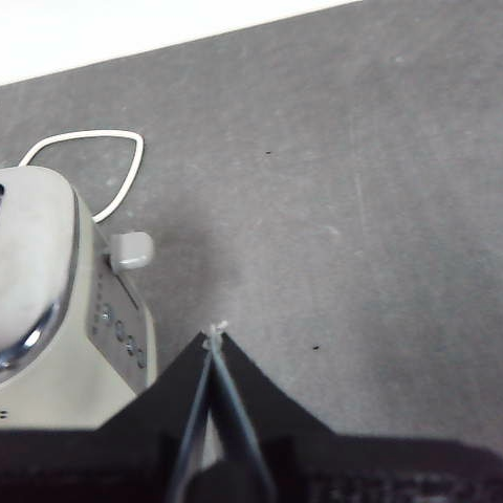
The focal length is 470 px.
Query: How far do I need to slide sideways to line up with the toaster @ (17,325), in centimeters? Answer in JSON. Positive means right.
Result: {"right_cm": -9.9}
Query: If I'm looking through this camera, how far away is the toaster @ (17,325), in centimeters? Answer in JSON.
Result: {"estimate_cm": 23.2}
